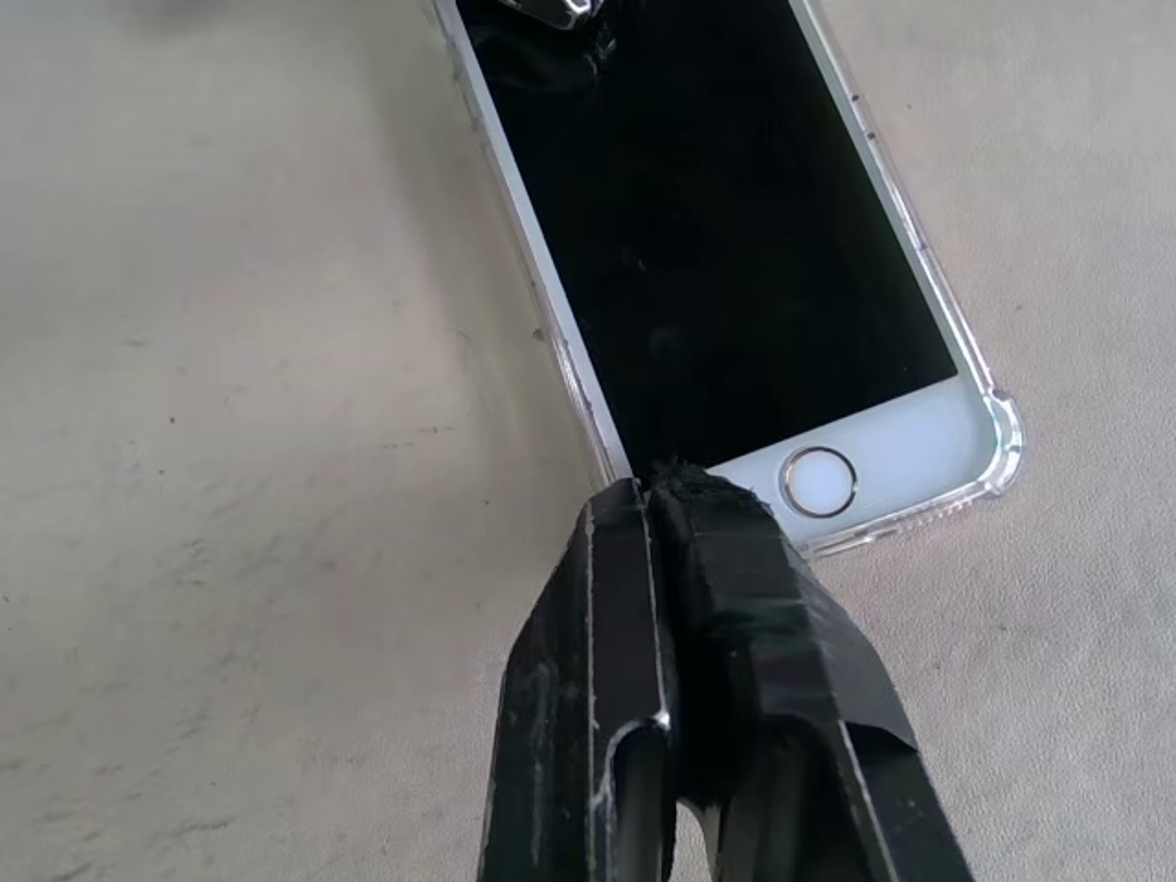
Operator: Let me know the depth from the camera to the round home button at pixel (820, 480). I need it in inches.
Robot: roughly 4.1 inches
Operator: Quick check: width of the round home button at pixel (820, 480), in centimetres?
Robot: roughly 1.0 centimetres
